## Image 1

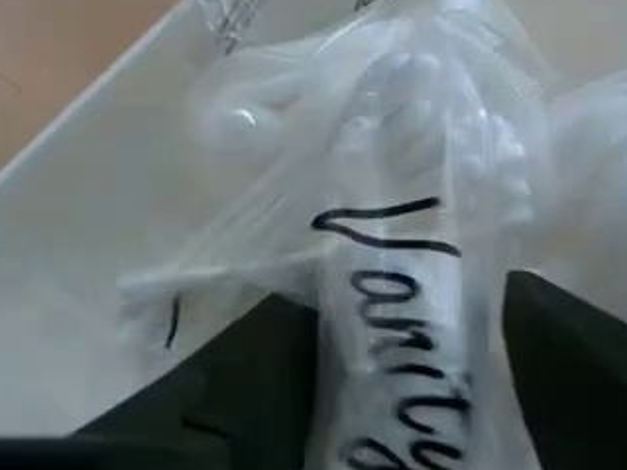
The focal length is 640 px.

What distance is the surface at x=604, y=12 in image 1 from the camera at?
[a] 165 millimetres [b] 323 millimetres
[a]
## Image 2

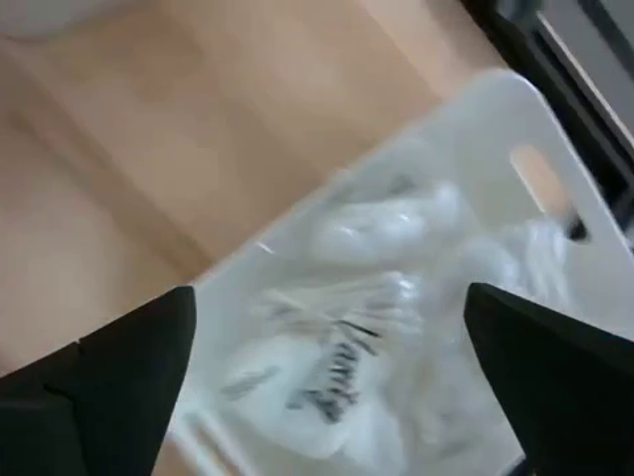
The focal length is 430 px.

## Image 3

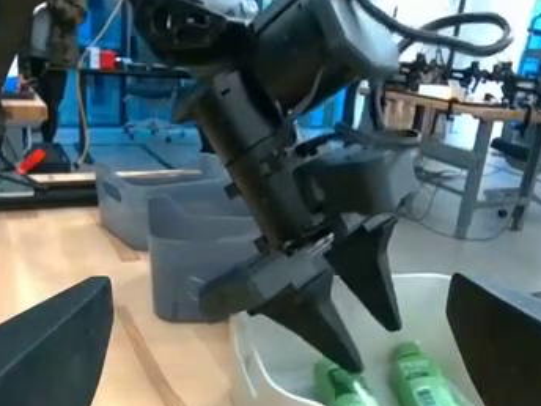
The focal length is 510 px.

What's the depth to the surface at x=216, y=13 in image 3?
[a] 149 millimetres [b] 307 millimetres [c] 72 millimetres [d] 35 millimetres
[b]
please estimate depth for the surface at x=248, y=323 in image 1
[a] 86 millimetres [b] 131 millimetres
[a]
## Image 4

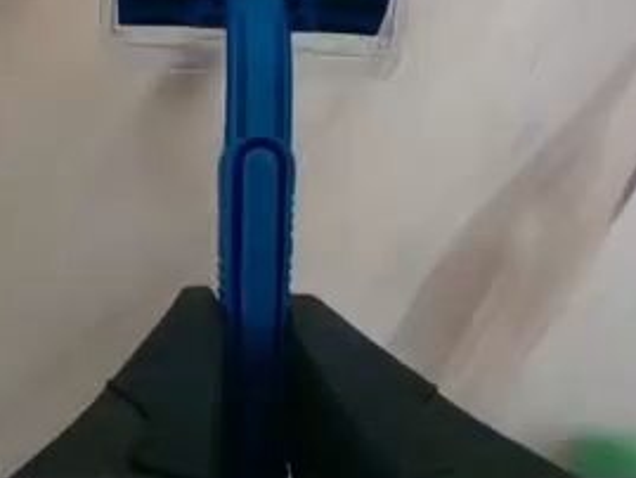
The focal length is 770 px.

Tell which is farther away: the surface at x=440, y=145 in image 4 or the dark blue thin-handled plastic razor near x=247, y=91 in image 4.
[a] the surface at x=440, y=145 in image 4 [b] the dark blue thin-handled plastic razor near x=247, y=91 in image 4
[a]
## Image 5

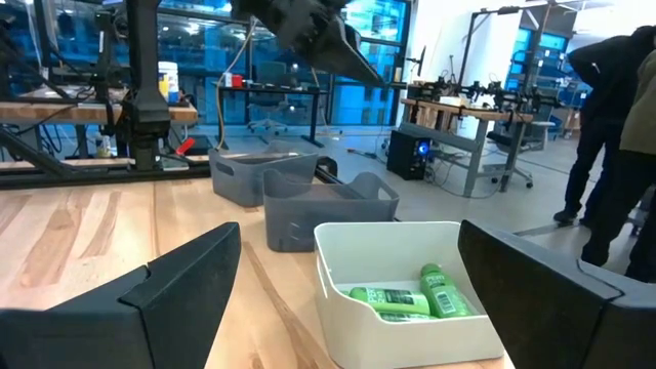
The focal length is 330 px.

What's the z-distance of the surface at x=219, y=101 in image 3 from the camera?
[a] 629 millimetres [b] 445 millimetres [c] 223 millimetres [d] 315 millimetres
[d]
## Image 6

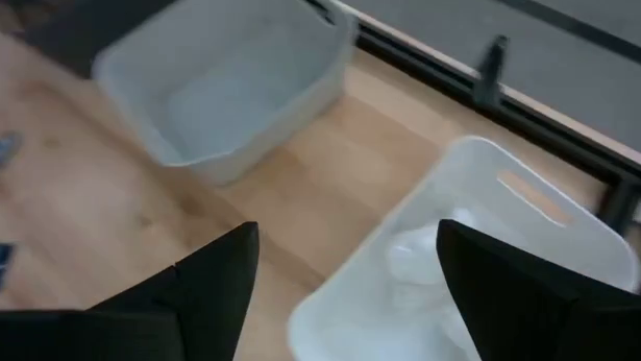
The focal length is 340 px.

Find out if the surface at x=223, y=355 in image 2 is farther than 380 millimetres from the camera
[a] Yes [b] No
[b]
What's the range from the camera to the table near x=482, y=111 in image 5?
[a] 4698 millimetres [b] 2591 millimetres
[b]
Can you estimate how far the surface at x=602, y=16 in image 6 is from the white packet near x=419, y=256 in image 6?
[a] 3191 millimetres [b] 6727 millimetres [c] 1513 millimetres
[c]
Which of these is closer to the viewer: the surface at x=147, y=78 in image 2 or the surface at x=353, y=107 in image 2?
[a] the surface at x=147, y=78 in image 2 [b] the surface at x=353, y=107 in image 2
[a]
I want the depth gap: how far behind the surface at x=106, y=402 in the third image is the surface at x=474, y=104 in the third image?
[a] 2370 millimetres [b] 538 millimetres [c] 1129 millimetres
[a]
